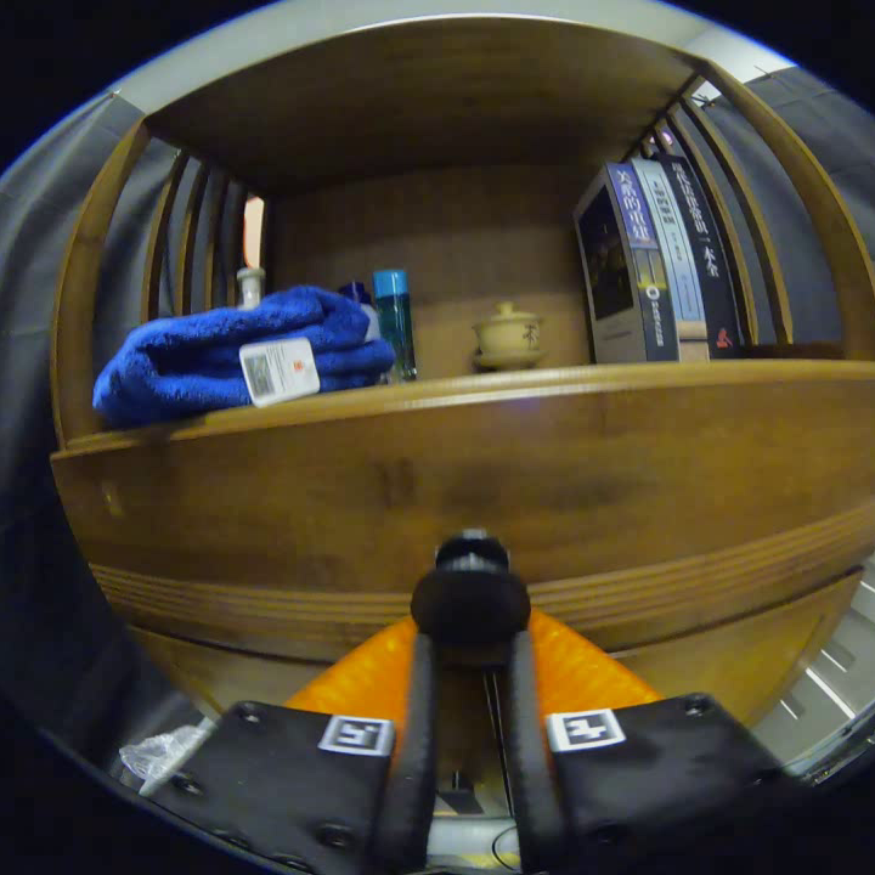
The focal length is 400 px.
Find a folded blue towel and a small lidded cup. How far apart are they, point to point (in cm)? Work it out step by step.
Folded blue towel: at (220, 353), depth ≈ 17.5 cm
Small lidded cup: at (507, 337), depth ≈ 41.4 cm
Gap in the image plane ≈ 19.1 cm
Depth gap = 41.4 − 17.5 = 23.9 cm
Total distance = √(gap in the image plane² + depth gap²) = √(19.1² + 23.9²) = 30.6 cm
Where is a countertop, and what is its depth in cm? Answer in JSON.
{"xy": [681, 372], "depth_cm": 15.0}
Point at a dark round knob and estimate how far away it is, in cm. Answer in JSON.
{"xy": [470, 598], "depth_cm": 11.2}
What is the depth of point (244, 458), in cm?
15.8
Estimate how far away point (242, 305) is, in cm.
39.7
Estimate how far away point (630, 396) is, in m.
0.149
